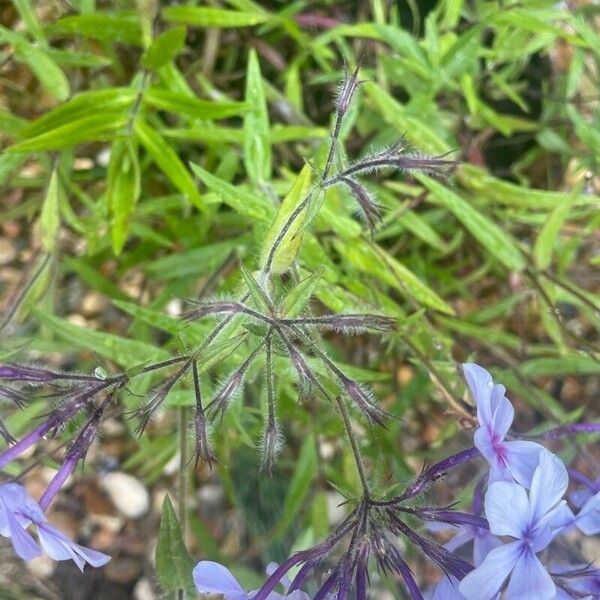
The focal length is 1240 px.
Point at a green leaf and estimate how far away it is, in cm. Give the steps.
Position in the image: (514, 191)
Edge pixels: (457, 178), (596, 203)
Span in pixels = sqrt((596 - 457)^2 + (203 - 178)^2) = 141 px
Physical span ≈ 4.2 cm
Distance from the camera = focal length * physical span / span in pixels = 1240 * 4.2 / 141 = 36.9 cm
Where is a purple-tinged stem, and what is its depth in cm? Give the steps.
Position in the image: (74, 455)
Edge pixels: (41, 508), (111, 395)
Span in pixels = sqrt((111 - 41)^2 + (508 - 395)^2) = 133 px
Physical span ≈ 2.8 cm
Distance from the camera = focal length * physical span / span in pixels = 1240 * 2.8 / 133 = 26.1 cm
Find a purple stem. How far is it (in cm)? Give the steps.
Position in the image: (434, 474)
Edge pixels: (382, 505), (476, 448)
Span in pixels = sqrt((476 - 382)^2 + (505 - 448)^2) = 110 px
Physical span ≈ 2.3 cm
Distance from the camera = focal length * physical span / span in pixels = 1240 * 2.3 / 110 = 25.9 cm
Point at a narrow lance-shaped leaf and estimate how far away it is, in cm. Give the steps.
Position in the image: (256, 125)
Edge pixels: (253, 49), (259, 183)
Span in pixels = sqrt((259 - 253)^2 + (183 - 49)^2) = 134 px
Physical span ≈ 3.9 cm
Distance from the camera = focal length * physical span / span in pixels = 1240 * 3.9 / 134 = 36.1 cm
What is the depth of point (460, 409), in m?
0.302
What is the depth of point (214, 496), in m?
0.501
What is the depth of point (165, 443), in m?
0.416
